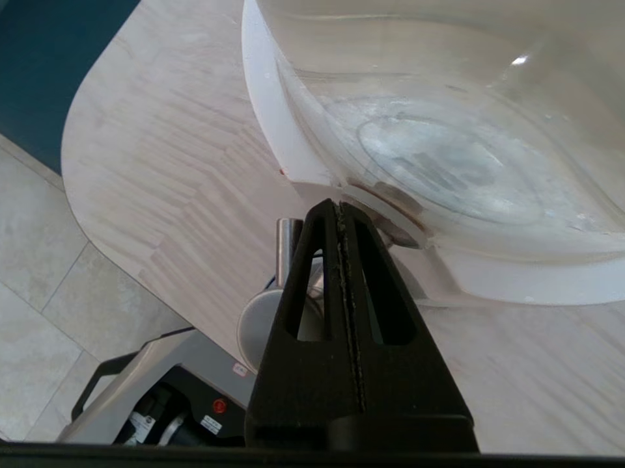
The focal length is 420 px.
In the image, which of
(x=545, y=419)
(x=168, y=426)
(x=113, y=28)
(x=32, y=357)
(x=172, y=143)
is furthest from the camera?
(x=32, y=357)

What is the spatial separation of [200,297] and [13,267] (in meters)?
1.276

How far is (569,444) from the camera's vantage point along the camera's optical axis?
323 millimetres

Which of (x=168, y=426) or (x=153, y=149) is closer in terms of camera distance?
(x=153, y=149)

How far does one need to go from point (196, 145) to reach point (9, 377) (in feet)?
4.274

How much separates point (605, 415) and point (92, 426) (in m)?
0.974

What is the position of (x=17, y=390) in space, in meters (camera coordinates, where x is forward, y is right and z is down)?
(1.243, -0.910, 0.484)

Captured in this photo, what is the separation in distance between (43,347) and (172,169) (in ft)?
3.825

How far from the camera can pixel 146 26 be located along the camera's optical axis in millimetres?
440

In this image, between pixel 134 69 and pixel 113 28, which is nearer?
pixel 134 69

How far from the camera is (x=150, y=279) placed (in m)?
0.394

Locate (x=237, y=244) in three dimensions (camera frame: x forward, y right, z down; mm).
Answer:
(384, -69, 10)

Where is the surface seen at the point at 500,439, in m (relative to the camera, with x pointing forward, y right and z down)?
(0.331, 0.147, 0.161)

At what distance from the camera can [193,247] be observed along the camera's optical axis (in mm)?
391

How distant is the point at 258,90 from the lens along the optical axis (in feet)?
0.477

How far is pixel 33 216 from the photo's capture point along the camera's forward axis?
132.8cm

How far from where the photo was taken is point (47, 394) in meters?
1.223

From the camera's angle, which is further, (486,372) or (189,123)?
(189,123)

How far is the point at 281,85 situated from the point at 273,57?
1.1cm

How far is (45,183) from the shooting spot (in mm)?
1338

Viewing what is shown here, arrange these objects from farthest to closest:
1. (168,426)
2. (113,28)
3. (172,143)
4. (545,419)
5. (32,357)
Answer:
(32,357) > (168,426) > (113,28) > (172,143) > (545,419)

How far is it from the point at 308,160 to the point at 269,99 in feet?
0.085

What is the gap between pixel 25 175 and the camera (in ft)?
4.463
